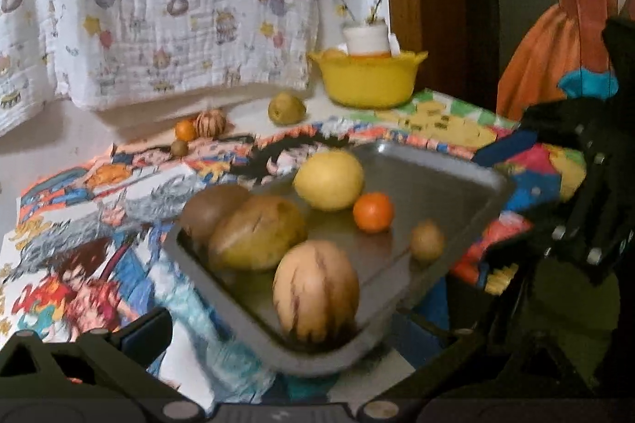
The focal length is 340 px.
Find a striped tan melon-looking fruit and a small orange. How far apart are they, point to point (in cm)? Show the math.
Striped tan melon-looking fruit: pixel (315, 290), depth: about 16.9 cm
Small orange: pixel (373, 211), depth: about 26.2 cm
Gap in the image plane: about 7.1 cm
Depth gap = 26.2 - 16.9 = 9.3 cm
Distance = sqrt(gap in the image plane^2 + depth gap^2) = sqrt(7.1^2 + 9.3^2) = 11.7 cm
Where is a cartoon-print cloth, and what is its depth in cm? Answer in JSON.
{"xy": [93, 231], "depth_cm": 31.4}
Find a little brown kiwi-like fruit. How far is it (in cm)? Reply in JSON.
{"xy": [427, 239], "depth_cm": 22.1}
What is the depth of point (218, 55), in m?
0.510
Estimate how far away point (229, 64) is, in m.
0.526
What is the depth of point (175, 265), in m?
0.264
